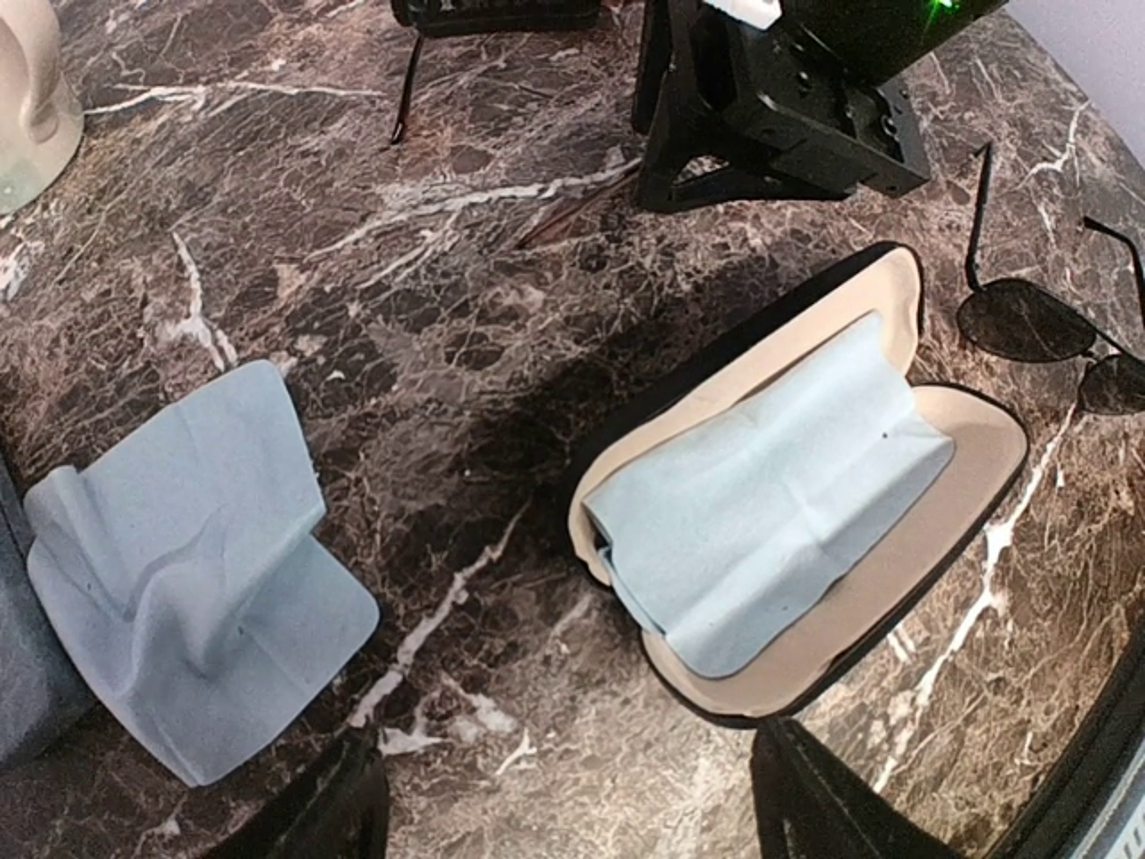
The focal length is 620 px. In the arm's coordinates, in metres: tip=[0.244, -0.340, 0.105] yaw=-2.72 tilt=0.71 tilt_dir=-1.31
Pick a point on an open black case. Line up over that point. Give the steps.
Open black case: pixel (966, 537)
Going straight down, the gripper lands at: (530, 688)
Gap right in the picture ≈ 0.130 m
Gap up in the picture ≈ 0.037 m
Picture right, in the arm's axes = (cos(yaw), sin(yaw)) = (cos(-2.72), sin(-2.72)) = (-0.912, -0.409)
Picture up, in the arm's axes = (-sin(yaw), cos(yaw)) = (0.409, -0.912)
Move = gap right × picture right + gap up × picture up = 0.130 × (-0.912, -0.409) + 0.037 × (0.409, -0.912) = (-0.103, -0.087) m
Goal = tip + move = (0.244, -0.340) + (-0.103, -0.087) = (0.141, -0.427) m
Length of the move = √((-0.103)² + (-0.087)²) = 0.135 m
Lined up already (within 0.02 m)? 0.135 ≥ 0.02, so no
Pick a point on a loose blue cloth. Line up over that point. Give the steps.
Loose blue cloth: pixel (199, 593)
Going straight down, the gripper lands at: (530, 688)
Gap right in the picture ≈ -0.104 m
Gap up in the picture ≈ 0.026 m
Picture right, in the arm's axes = (cos(yaw), sin(yaw)) = (cos(-2.72), sin(-2.72)) = (-0.912, -0.409)
Picture up, in the arm's axes = (-sin(yaw), cos(yaw)) = (0.409, -0.912)
Move = gap right × picture right + gap up × picture up = -0.104 × (-0.912, -0.409) + 0.026 × (0.409, -0.912) = (0.105, 0.019) m
Goal = tip + move = (0.244, -0.340) + (0.105, 0.019) = (0.349, -0.321) m
Length of the move = √(0.105² + 0.019²) = 0.107 m
Lined up already (within 0.02 m)? 0.107 ≥ 0.02, so no
